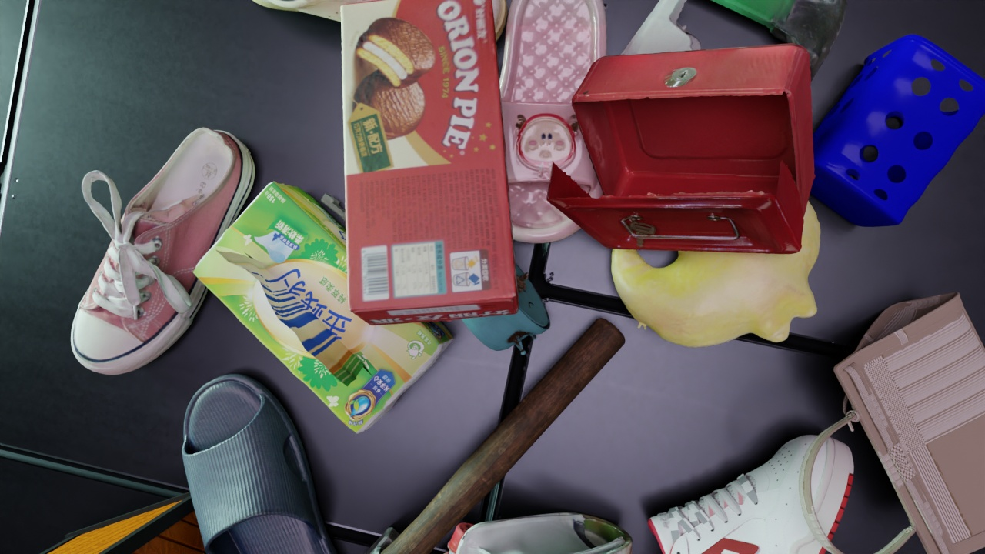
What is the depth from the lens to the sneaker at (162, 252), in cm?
59.6
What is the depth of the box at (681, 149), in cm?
51.0
